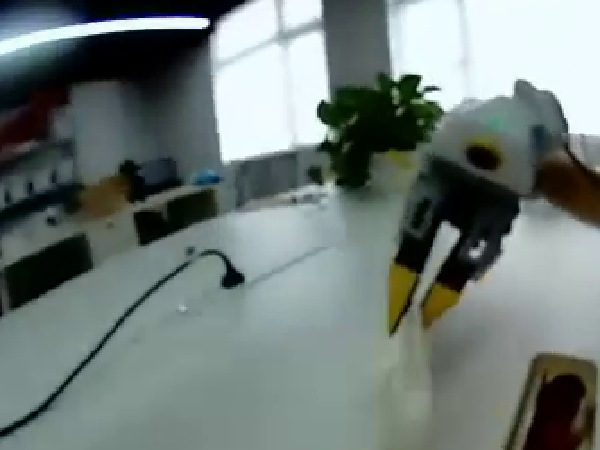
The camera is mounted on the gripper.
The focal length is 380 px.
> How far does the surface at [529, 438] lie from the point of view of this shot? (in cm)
The camera is 16 cm from the surface at [529, 438].
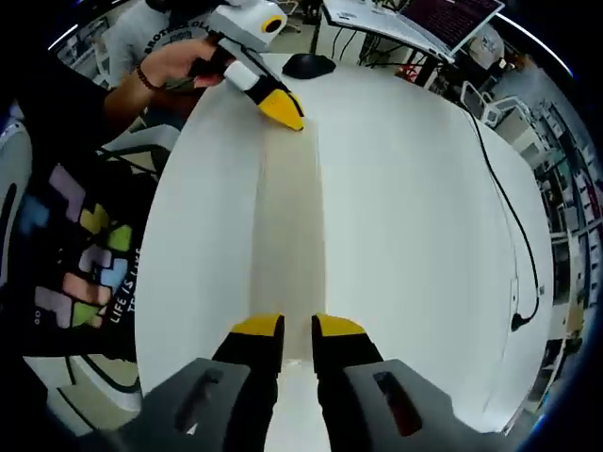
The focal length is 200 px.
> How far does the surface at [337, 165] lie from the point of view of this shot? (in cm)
The camera is 21 cm from the surface at [337, 165].
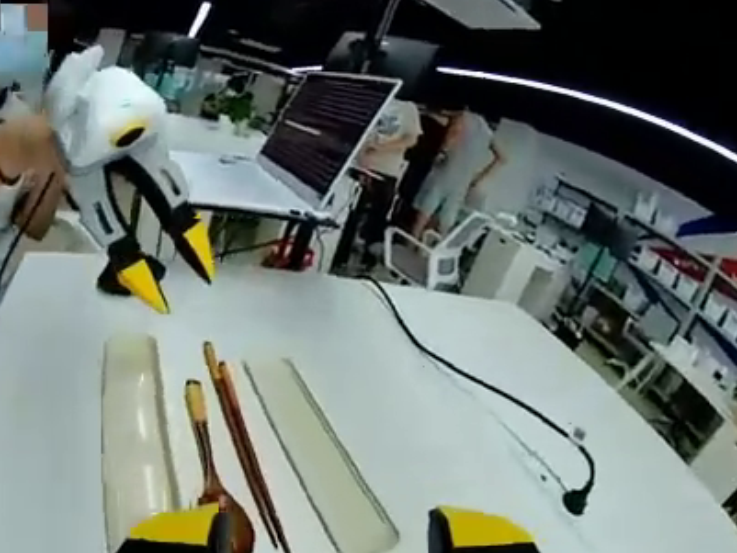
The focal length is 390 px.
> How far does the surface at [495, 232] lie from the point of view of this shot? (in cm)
The camera is 323 cm from the surface at [495, 232].
